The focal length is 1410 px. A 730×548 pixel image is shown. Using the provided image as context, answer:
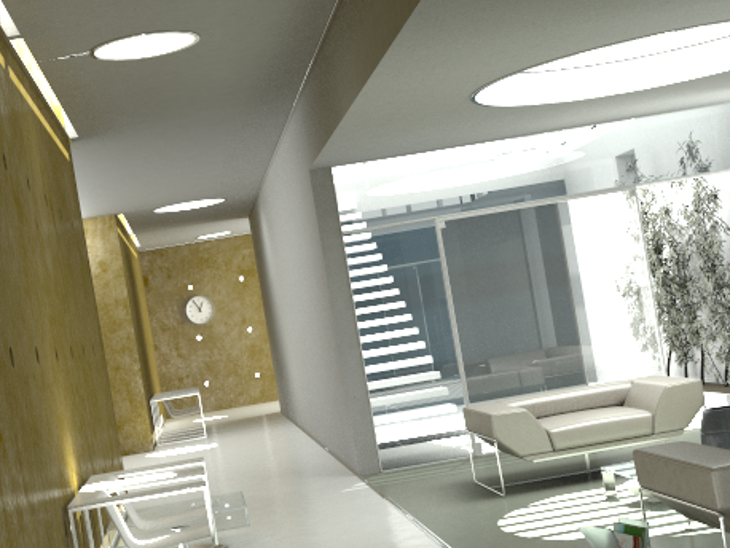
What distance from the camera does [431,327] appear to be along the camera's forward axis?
1242 centimetres

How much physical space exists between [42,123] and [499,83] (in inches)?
129

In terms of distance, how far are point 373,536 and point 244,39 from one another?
11.0ft

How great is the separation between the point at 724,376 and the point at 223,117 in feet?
18.7

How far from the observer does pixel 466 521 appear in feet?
29.0

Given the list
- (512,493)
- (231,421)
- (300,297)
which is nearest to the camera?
(512,493)

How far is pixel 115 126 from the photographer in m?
11.9

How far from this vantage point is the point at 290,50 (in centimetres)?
1001

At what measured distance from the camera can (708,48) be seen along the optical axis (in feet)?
34.8

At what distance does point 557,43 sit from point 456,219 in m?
4.43

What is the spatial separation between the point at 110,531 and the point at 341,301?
12.9ft

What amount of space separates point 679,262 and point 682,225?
36 cm

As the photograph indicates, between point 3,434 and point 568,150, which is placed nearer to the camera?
point 3,434

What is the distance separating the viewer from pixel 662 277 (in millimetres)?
14121

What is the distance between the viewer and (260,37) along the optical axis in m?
9.39

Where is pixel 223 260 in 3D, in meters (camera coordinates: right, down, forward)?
(-2.73, -0.26, 27.27)

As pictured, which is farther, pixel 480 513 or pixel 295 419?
pixel 295 419

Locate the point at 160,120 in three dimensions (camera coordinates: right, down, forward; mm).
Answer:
(-1749, -1311, 12022)

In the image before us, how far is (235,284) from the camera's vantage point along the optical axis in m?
27.3

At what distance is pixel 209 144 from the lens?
14028 millimetres

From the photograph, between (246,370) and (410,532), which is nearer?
(410,532)

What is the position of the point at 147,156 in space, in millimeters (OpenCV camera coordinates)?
(-2188, -1178, 14142)

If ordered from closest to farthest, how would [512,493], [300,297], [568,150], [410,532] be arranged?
[410,532] < [512,493] < [568,150] < [300,297]
